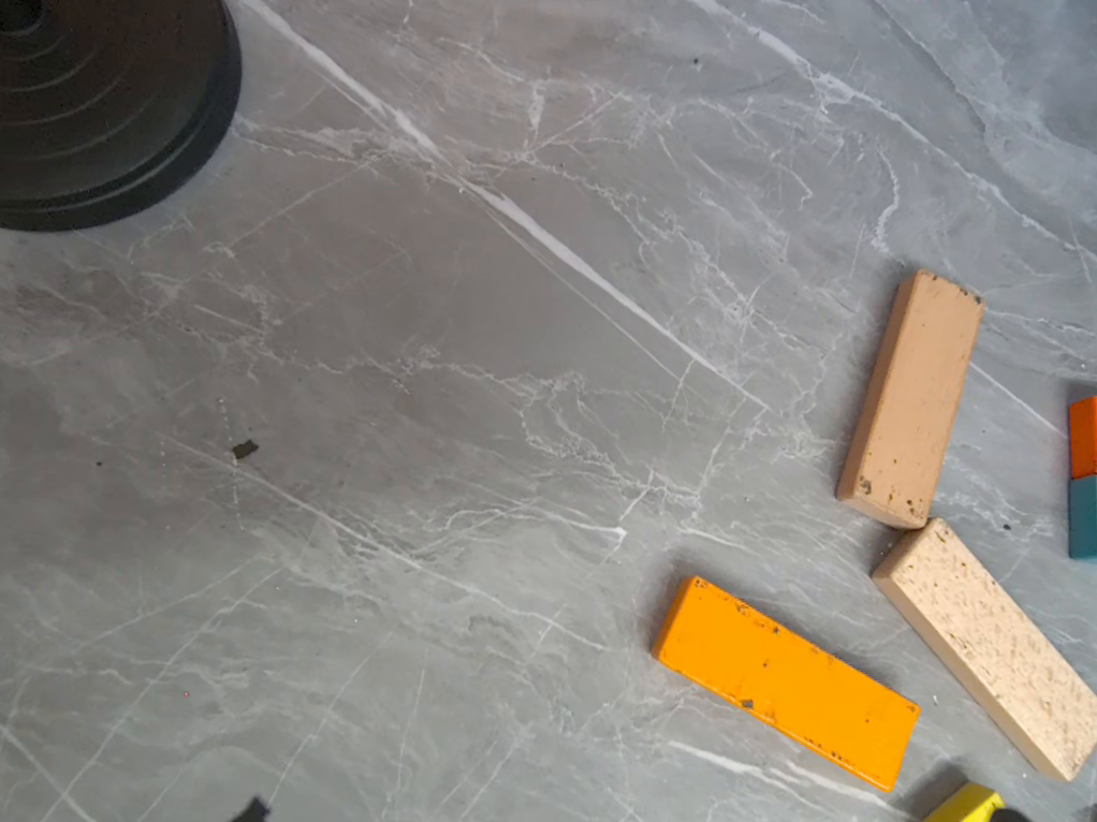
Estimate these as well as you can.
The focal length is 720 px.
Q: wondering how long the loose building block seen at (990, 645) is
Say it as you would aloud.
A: four inches
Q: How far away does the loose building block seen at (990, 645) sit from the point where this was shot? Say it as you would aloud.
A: ten inches
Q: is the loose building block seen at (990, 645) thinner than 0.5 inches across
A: no
